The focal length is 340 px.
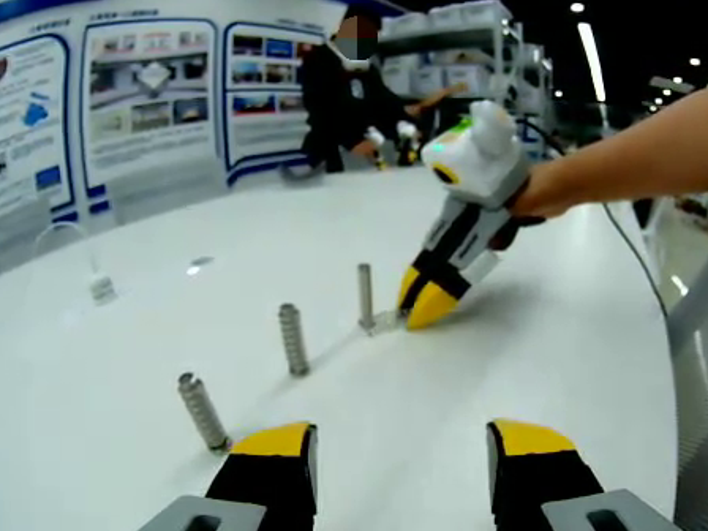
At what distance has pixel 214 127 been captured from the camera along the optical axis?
2017mm

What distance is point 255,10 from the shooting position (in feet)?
6.183

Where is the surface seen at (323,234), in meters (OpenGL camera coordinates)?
(-0.054, 0.053, -0.576)

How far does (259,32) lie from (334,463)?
2685 millimetres

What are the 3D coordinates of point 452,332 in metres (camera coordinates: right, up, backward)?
(0.087, -0.060, -0.283)

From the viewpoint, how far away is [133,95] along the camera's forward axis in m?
1.521

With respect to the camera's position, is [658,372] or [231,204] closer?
[658,372]

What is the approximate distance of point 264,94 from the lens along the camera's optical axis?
7.272 ft

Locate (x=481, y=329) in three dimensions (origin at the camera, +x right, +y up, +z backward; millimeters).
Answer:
(114, -58, -283)

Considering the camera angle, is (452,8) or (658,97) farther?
(658,97)

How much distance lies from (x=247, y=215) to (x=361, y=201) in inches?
11.15

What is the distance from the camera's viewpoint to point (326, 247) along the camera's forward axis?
51.4cm

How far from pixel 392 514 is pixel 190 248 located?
1.802 feet

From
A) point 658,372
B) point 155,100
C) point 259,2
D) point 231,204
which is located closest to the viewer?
point 658,372

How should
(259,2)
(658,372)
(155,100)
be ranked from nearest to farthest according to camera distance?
(658,372) → (155,100) → (259,2)

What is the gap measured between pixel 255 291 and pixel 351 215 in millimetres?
350

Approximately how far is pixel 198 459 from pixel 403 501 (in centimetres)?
12.7

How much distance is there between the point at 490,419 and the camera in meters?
0.186

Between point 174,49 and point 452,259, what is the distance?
2292 millimetres

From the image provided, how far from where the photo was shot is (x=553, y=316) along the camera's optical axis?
0.287 m

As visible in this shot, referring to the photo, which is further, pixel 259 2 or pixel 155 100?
pixel 259 2

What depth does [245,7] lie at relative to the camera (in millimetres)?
1819

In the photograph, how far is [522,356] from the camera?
0.785 feet
